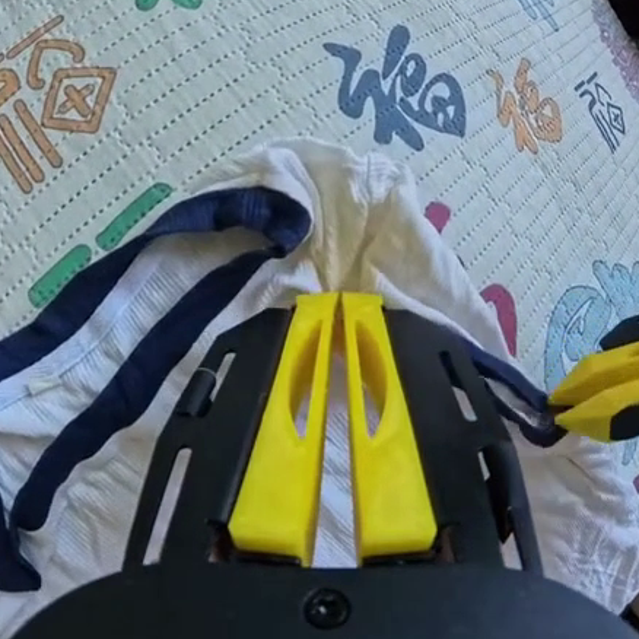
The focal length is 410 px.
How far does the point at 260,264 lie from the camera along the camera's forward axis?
192 mm

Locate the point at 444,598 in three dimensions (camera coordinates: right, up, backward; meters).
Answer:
(0.017, -0.039, -0.048)

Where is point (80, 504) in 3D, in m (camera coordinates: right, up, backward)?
(-0.123, -0.096, -0.180)

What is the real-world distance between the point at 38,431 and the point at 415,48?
1.014 feet

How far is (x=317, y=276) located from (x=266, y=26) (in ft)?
0.48

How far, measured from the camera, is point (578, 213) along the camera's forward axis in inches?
10.63

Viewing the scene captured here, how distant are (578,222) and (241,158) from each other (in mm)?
252

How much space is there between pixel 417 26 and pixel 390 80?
5.5 centimetres

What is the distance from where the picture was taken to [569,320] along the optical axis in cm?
26.7

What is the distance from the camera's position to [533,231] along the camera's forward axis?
253mm

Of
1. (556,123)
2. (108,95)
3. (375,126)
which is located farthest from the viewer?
(556,123)

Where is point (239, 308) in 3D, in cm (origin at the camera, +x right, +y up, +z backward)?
(-3.6, 0.5, -18.6)

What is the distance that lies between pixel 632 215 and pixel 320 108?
30.1 cm

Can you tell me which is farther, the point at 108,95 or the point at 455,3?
the point at 455,3

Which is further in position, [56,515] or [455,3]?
[455,3]

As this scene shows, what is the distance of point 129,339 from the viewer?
0.18m

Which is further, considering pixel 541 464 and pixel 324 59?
pixel 541 464

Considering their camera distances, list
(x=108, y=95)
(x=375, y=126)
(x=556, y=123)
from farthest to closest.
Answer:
(x=556, y=123) → (x=375, y=126) → (x=108, y=95)

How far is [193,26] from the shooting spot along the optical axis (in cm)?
18.3

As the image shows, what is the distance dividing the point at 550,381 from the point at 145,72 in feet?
1.05

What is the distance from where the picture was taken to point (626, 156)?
0.972 ft

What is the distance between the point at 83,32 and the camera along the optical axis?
16.7cm

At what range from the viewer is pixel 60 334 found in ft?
0.57
